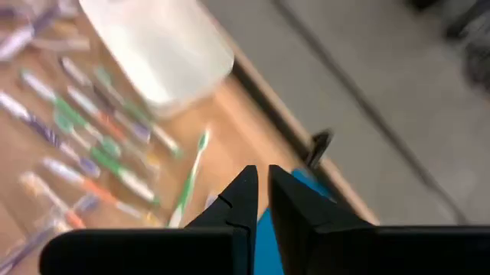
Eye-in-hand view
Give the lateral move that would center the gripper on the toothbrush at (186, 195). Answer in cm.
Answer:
left: 9.2 centimetres
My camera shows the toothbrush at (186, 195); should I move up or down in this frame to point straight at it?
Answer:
down
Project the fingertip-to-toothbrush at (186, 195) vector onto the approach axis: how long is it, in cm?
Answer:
roughly 20.7 centimetres
